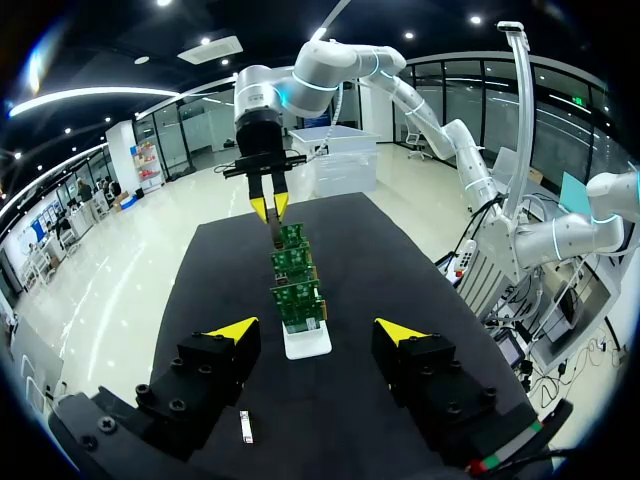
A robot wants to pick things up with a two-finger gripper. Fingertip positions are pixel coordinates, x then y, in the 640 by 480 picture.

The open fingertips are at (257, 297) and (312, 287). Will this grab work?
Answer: No

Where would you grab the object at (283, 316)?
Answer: [[267, 306], [328, 292]]

